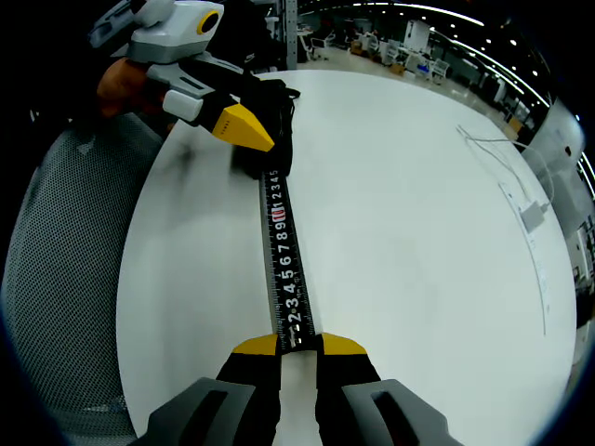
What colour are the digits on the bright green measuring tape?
The tape is black, with mostly white digits.
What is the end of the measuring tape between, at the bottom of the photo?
The two yellow-tipped gripper fingers
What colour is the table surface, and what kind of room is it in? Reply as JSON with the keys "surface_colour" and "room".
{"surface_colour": "white", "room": "large indoor office-like space"}
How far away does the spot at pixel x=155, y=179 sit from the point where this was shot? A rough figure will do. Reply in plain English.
Looks like 196 mm.
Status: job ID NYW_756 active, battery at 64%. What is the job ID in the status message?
The job ID is NYW_756.
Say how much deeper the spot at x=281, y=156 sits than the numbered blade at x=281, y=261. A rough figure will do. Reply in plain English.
Just about 43 mm.
